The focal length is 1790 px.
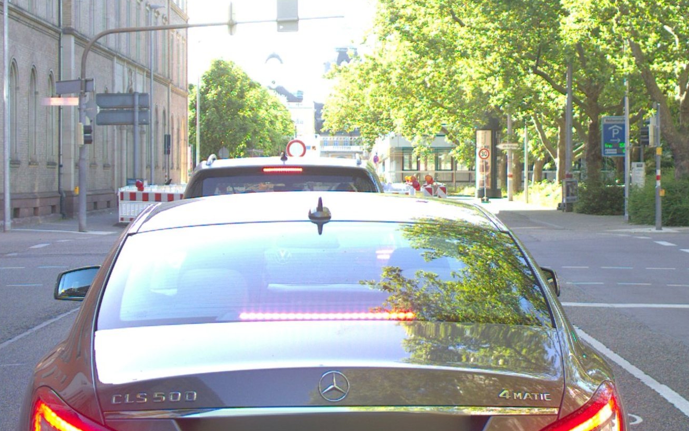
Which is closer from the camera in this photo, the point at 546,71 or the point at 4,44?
the point at 4,44

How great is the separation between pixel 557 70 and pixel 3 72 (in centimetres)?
2941

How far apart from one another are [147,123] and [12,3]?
27.1 m

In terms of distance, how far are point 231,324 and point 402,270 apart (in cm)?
138

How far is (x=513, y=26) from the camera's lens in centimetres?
6552

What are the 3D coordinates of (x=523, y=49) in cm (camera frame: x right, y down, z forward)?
(768, -710, 7703)

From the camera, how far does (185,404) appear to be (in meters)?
4.58

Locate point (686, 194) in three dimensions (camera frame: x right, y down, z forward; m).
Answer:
(9.80, -0.61, 51.31)

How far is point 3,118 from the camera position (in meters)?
46.0

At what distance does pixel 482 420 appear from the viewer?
15.1 feet

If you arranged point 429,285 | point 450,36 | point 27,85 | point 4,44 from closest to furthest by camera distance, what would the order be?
point 429,285 → point 4,44 → point 27,85 → point 450,36

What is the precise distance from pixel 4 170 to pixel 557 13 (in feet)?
86.6

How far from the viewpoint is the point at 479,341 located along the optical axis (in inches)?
187

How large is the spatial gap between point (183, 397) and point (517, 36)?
6679 cm

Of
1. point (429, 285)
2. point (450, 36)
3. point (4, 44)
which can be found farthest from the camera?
point (450, 36)

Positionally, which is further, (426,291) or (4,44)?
(4,44)

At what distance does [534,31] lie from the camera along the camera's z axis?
6636 cm

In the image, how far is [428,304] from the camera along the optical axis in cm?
535

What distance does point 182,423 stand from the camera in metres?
4.56

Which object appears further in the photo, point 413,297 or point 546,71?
point 546,71

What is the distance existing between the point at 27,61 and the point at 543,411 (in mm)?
45317

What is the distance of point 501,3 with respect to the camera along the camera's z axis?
66.6 m

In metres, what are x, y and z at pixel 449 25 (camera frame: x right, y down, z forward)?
(4.31, -7.77, 73.62)
